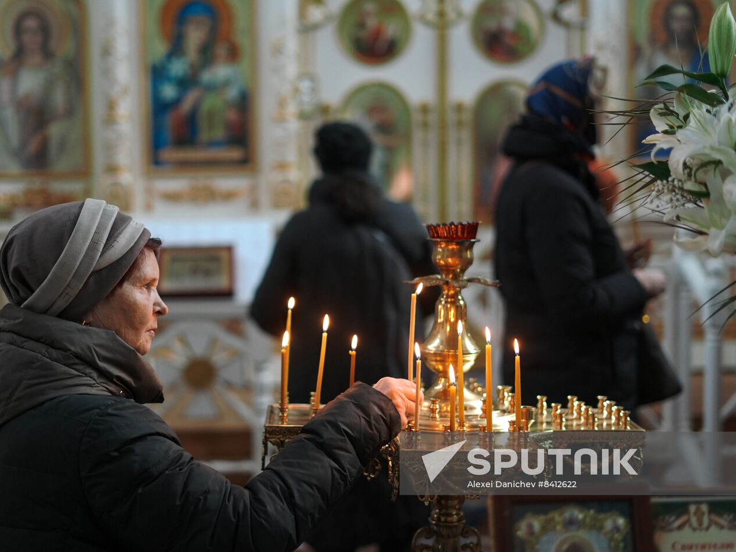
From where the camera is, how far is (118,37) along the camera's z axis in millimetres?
7219

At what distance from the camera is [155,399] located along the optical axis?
1623 millimetres

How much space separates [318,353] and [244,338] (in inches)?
110

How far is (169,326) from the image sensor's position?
17.2ft

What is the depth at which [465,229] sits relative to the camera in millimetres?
1506

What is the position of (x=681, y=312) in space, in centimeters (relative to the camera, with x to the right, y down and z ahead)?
(162, 19, 496)

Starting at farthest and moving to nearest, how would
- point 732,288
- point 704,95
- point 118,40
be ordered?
point 118,40 > point 732,288 > point 704,95

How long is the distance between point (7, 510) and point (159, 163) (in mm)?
6247

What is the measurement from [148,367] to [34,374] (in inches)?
7.3

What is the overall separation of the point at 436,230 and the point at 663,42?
20.9 ft

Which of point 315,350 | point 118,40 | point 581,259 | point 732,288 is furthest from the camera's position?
point 118,40

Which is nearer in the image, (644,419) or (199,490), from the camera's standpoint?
(199,490)

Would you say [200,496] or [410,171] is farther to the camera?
[410,171]

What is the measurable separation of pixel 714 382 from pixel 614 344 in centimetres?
207

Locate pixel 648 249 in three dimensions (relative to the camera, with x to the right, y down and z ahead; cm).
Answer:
(88, -8, 301)

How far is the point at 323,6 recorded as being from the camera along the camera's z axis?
24.2 ft

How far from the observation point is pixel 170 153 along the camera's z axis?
24.4 ft

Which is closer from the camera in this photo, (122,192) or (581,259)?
(581,259)

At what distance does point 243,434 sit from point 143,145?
9.21 ft

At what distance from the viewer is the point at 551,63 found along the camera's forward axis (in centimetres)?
754

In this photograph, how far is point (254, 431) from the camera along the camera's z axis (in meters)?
4.91

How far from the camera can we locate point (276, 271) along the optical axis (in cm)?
313

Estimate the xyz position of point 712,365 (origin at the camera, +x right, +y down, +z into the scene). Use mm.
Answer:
(1601, 415, 4453)
